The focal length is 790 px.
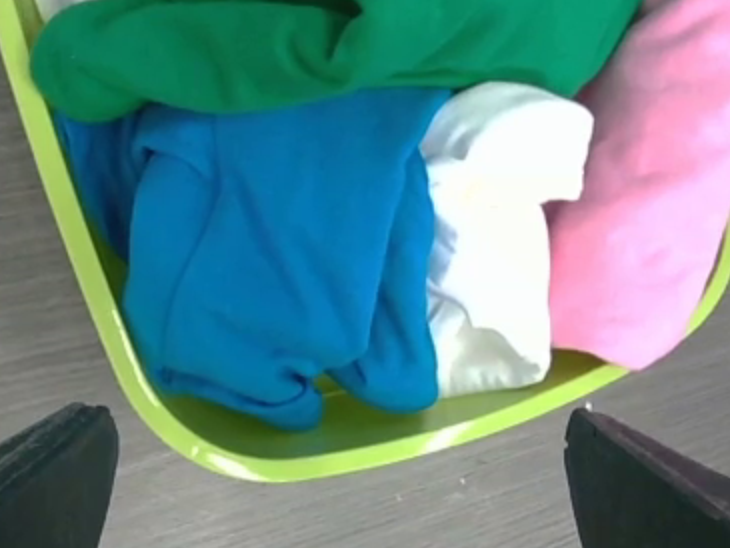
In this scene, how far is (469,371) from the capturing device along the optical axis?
1.039ft

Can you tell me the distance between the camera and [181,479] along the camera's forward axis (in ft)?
1.113

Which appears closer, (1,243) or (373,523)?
(1,243)

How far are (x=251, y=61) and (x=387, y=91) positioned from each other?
0.146ft

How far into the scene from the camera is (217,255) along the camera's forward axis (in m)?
0.239

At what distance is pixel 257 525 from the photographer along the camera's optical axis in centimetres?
35.0

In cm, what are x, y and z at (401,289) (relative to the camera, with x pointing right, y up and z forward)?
(1.2, -0.5, 25.6)

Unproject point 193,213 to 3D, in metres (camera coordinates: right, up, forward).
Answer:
(-0.053, 0.018, 0.241)

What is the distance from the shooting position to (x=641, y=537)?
0.109 m

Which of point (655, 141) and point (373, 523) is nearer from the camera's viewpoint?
point (655, 141)

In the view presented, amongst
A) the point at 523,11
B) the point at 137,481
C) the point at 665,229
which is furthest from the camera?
the point at 137,481

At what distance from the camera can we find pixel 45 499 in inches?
4.39

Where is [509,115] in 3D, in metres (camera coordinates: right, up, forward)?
(0.047, 0.051, 0.259)

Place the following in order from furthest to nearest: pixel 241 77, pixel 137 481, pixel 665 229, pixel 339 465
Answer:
1. pixel 137 481
2. pixel 665 229
3. pixel 339 465
4. pixel 241 77

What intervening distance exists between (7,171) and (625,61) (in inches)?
10.10

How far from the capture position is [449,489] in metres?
0.382

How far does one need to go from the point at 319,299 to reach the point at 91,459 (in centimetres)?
11.6

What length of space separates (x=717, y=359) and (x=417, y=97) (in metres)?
0.287

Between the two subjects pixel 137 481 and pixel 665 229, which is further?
pixel 137 481

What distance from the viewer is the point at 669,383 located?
429 mm

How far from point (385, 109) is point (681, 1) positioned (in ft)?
0.510

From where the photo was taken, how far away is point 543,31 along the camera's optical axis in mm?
256
